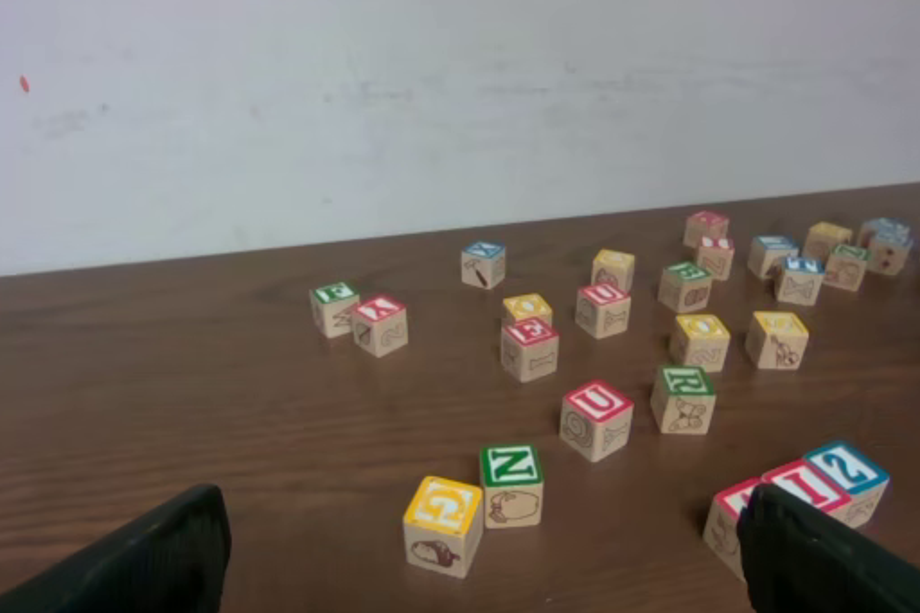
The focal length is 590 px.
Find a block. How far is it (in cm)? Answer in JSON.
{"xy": [446, 509], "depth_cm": 26.9}
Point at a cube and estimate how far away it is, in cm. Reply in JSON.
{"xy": [509, 462], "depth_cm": 29.5}
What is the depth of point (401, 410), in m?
0.376
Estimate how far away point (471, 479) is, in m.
0.325
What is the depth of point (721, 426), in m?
0.362
